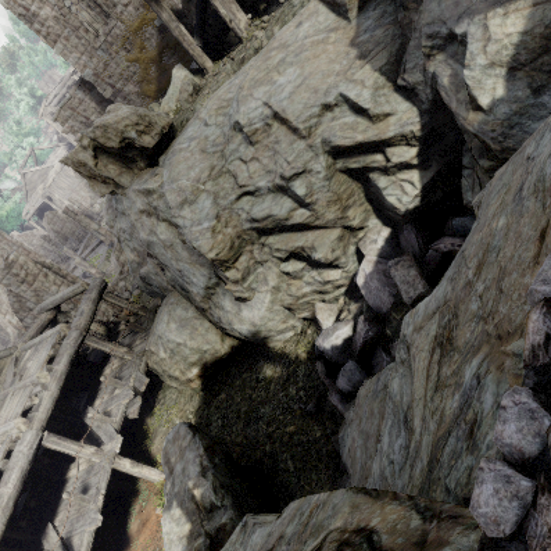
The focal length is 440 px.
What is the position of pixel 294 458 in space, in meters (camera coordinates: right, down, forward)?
(0.50, 4.53, 10.51)

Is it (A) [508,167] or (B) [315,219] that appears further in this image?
(B) [315,219]

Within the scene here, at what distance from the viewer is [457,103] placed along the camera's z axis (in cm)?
760

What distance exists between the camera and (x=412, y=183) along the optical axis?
959 centimetres

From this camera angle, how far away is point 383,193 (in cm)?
1001

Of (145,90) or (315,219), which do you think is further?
(145,90)

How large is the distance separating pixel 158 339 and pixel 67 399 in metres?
6.54

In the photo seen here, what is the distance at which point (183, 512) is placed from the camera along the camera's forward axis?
825cm

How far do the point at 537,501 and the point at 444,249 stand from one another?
8.28 m

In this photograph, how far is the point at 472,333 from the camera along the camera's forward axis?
3.52 m

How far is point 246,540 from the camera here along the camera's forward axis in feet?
11.3

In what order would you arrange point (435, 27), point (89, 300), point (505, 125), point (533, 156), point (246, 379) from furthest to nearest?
point (89, 300) > point (246, 379) > point (435, 27) > point (505, 125) > point (533, 156)

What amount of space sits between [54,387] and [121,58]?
20.1 m

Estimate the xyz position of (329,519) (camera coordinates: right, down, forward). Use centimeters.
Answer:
(33, 148, 253)

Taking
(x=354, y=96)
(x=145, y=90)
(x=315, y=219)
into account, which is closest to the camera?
(x=354, y=96)

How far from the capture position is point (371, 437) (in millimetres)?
6859

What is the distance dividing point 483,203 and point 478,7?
172 inches

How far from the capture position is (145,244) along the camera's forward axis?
1586 cm

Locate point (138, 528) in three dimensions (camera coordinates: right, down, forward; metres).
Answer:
(-4.47, 8.31, 14.06)

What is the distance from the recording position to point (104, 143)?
14.1 m

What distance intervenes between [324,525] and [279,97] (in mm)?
9866

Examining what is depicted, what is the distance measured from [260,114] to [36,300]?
1716 cm
